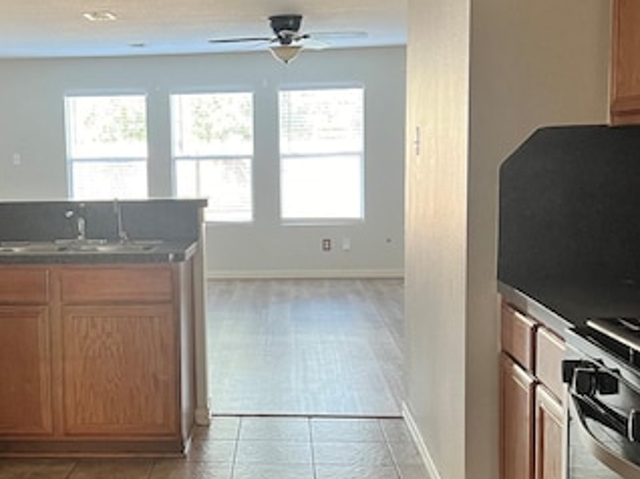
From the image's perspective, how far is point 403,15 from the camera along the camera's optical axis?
281 inches

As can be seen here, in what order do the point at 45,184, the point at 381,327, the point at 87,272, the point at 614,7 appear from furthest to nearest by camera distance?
the point at 45,184
the point at 381,327
the point at 87,272
the point at 614,7

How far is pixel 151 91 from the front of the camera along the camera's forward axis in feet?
30.0

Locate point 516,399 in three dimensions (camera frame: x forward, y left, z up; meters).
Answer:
(2.66, -0.55, -0.45)

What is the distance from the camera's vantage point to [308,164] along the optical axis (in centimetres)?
932

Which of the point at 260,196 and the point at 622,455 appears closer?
the point at 622,455

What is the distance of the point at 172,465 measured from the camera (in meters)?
3.68

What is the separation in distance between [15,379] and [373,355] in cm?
265

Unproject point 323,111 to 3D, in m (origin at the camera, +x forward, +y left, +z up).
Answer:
(9.27, -0.02, 1.30)

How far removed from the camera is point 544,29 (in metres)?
2.78

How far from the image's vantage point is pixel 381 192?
9.35 m

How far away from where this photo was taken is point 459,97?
2936mm

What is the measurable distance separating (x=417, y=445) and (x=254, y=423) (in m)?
0.82

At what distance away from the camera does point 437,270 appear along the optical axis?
3.41 meters

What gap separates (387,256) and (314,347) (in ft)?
11.6

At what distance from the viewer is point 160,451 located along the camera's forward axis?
3787 millimetres

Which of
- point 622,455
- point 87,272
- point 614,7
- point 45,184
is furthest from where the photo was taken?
point 45,184

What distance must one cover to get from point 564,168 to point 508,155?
191mm

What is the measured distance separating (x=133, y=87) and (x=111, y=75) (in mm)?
260

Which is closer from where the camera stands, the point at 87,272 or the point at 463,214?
the point at 463,214

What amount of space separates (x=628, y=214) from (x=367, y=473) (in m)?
1.43

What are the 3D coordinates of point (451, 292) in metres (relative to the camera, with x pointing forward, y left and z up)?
(3.11, -0.43, -0.18)

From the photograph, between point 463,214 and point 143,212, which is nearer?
point 463,214
